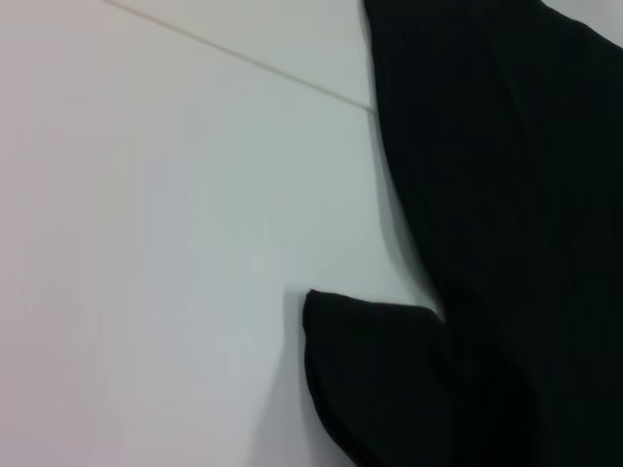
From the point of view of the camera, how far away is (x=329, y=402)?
0.228 metres

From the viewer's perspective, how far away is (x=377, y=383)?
245 millimetres

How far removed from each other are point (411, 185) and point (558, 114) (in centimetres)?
20.3

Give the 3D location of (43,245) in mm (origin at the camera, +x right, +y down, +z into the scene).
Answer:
(-92, 3, 212)

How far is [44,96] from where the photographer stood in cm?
24.9

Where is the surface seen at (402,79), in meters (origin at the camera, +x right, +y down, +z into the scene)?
(0.064, -0.104, 0.393)

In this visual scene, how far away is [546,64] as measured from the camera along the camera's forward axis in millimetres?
512

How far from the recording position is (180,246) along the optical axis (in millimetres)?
239

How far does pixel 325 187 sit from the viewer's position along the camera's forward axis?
0.302m

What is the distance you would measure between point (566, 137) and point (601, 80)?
131 millimetres

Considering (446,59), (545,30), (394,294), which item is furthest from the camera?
(545,30)

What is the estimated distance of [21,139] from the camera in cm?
23.2

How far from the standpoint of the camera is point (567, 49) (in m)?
0.546

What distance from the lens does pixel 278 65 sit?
1.115ft

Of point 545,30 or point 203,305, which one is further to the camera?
point 545,30

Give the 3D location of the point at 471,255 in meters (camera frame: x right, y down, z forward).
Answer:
(0.089, 0.010, 0.318)

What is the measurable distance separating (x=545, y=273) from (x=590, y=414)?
0.081 meters

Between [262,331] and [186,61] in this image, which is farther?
[186,61]

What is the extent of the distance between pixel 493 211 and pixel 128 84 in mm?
213

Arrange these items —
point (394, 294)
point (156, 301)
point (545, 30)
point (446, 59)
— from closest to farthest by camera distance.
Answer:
point (156, 301) < point (394, 294) < point (446, 59) < point (545, 30)

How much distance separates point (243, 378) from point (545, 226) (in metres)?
0.233

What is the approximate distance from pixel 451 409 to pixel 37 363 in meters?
0.165

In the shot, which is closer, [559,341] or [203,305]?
[203,305]
